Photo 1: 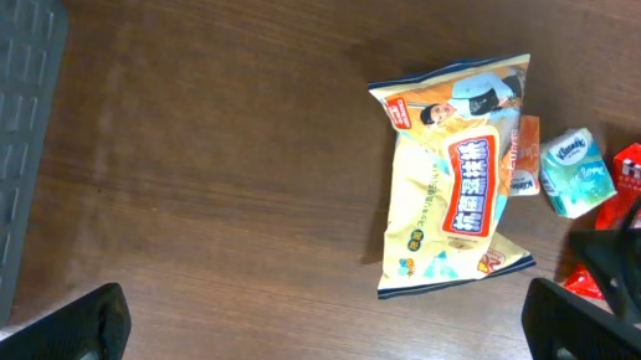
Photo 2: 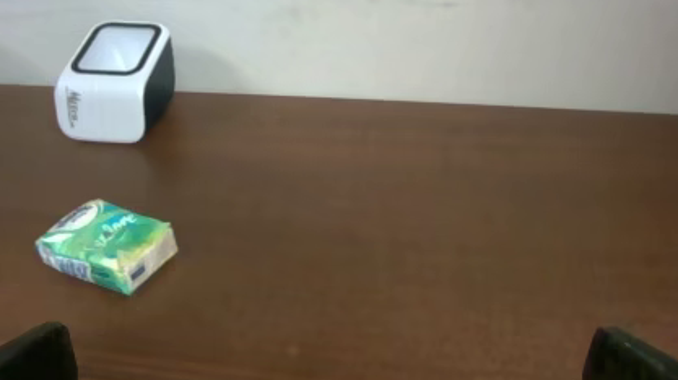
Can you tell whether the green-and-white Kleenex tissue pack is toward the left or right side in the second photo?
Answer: Left
